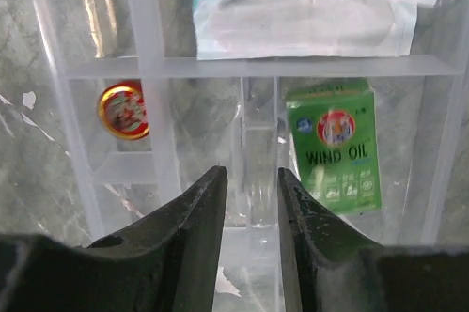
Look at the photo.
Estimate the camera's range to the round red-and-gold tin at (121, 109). 16.2 cm
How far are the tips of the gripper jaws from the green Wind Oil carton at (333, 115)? 3.6 cm
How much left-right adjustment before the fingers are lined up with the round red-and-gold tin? Left 6.5 cm
